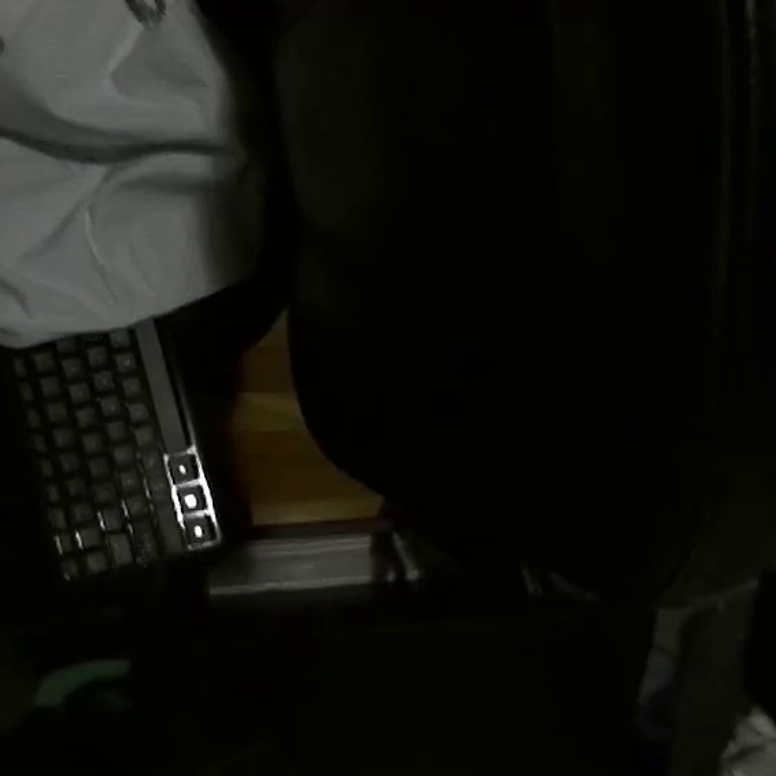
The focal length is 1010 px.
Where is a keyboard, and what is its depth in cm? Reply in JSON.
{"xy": [132, 518], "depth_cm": 73.8}
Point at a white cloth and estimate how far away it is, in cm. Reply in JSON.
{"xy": [22, 125], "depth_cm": 70.0}
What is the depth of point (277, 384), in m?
1.32
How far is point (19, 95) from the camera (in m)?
0.68
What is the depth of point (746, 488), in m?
0.37
